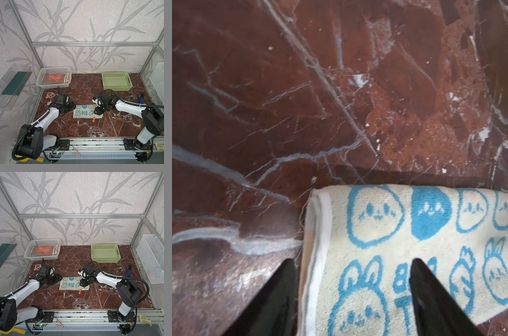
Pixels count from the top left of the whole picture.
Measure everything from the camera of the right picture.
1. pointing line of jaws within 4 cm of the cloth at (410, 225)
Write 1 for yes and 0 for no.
0
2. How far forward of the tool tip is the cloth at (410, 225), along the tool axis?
~6.2 cm
